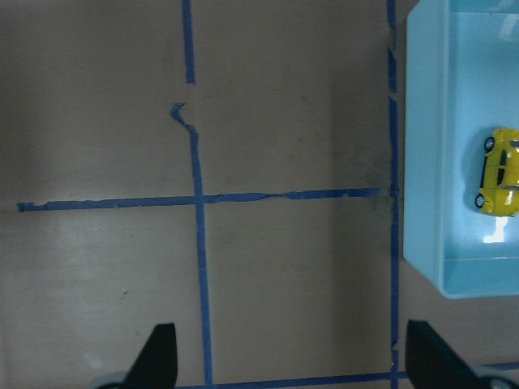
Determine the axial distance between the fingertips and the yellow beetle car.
28 cm
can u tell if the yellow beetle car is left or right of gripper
Right
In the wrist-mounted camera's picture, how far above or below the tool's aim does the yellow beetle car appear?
Up: 3 cm
